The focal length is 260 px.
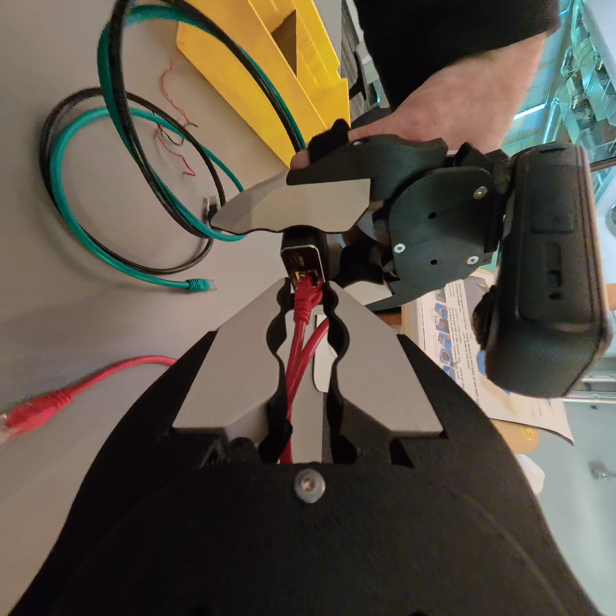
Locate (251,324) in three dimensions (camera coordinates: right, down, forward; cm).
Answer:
(-2.1, 0.6, 9.8)

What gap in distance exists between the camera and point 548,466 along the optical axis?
10.562 feet

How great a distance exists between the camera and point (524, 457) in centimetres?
128.0

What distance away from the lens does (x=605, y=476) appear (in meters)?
2.906

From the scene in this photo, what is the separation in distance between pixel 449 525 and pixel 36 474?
0.235 metres

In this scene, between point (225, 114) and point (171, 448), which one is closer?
point (171, 448)

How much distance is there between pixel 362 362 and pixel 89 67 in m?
0.324

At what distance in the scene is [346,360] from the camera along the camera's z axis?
0.272 feet

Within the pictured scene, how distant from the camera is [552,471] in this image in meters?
3.190

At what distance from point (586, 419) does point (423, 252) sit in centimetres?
471.5

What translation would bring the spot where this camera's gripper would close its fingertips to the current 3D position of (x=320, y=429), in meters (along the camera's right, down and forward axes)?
(0.023, 0.229, 0.302)

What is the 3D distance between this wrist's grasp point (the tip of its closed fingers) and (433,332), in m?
0.355

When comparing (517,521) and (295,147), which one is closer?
(517,521)

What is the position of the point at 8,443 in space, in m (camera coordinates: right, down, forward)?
(-0.178, 0.080, 0.154)

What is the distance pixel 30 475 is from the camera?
0.159m

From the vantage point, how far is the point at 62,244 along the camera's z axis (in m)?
0.187

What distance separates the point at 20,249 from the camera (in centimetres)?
16.8

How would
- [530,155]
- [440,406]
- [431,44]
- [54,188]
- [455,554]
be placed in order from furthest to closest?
[54,188] → [431,44] → [530,155] → [440,406] → [455,554]

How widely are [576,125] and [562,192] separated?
234.41 inches

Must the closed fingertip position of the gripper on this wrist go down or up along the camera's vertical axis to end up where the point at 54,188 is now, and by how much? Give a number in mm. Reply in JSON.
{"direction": "up", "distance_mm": 67}

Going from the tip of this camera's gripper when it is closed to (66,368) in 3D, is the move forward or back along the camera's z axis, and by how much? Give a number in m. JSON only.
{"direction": "forward", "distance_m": 0.027}

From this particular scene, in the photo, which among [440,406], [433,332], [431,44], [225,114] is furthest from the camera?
[433,332]

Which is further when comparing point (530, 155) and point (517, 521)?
point (530, 155)

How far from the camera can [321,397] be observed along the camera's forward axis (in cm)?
47.3

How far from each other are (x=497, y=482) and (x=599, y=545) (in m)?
4.982

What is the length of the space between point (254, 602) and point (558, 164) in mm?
164

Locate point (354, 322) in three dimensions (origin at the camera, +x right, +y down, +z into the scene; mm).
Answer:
(18, 6, 100)
